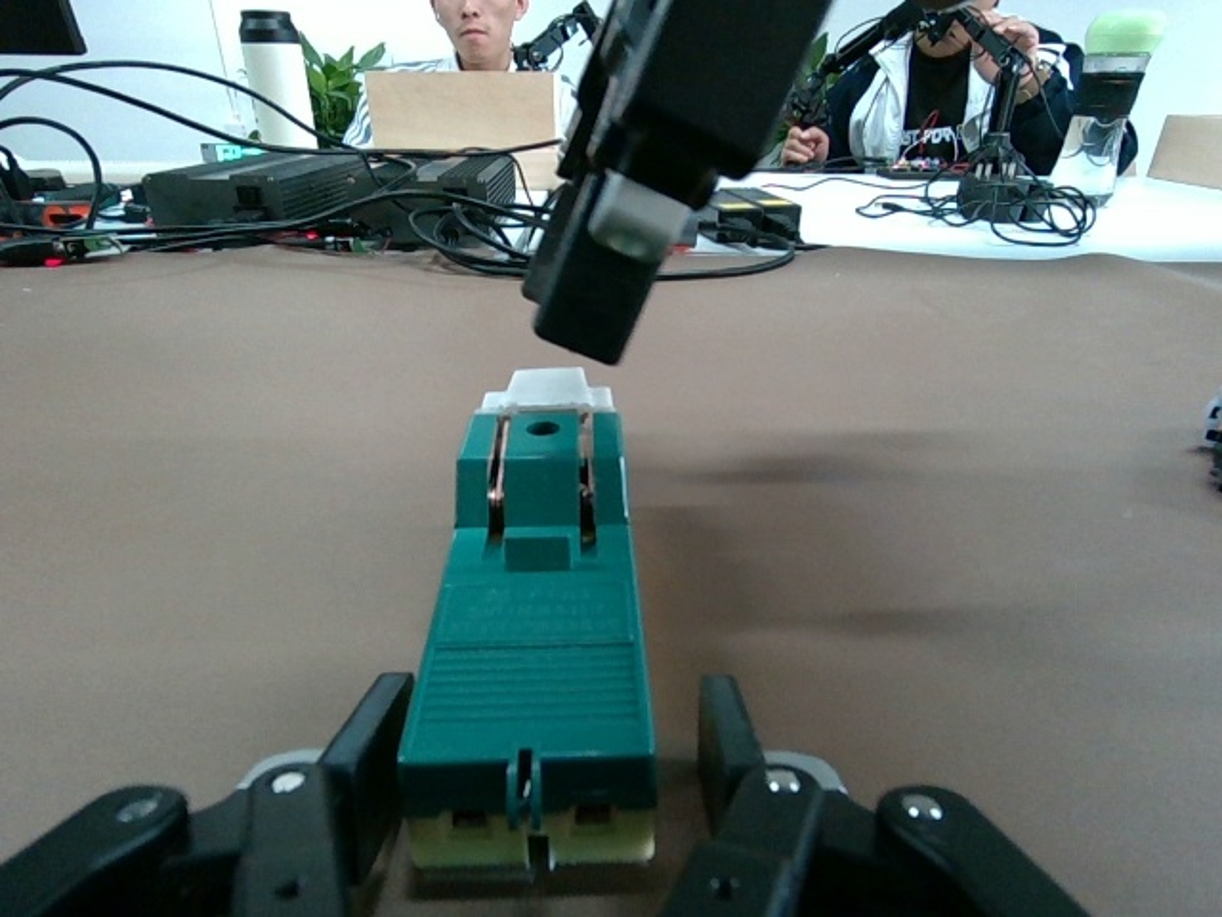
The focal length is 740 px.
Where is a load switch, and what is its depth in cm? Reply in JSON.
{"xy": [537, 652], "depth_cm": 14.3}
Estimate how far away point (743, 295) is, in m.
0.50
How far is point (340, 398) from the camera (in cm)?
33.5
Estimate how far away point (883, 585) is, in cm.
21.4
